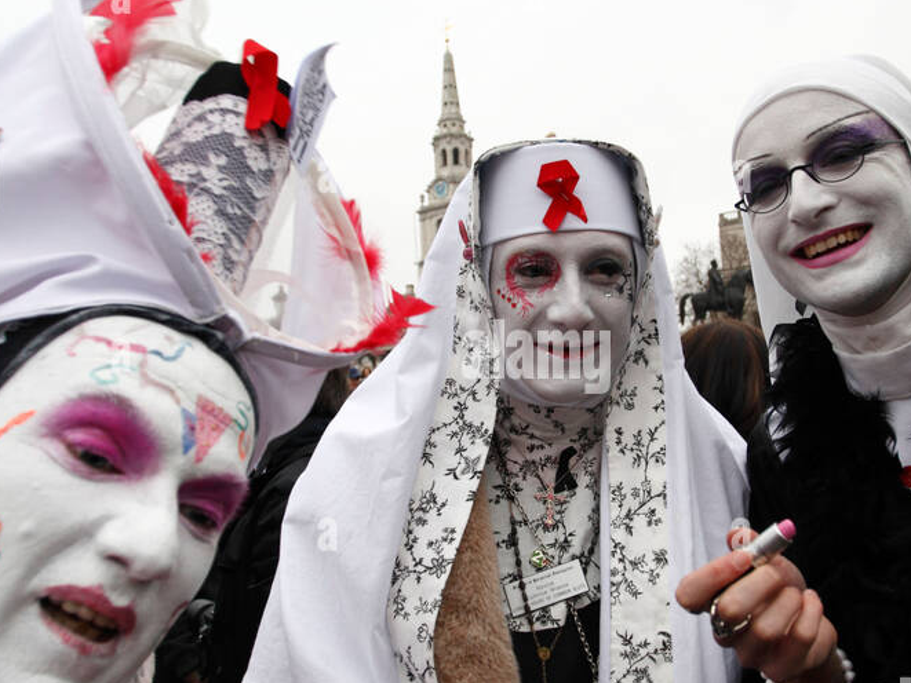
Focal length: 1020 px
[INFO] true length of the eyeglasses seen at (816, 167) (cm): 14
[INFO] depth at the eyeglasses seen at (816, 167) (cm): 80
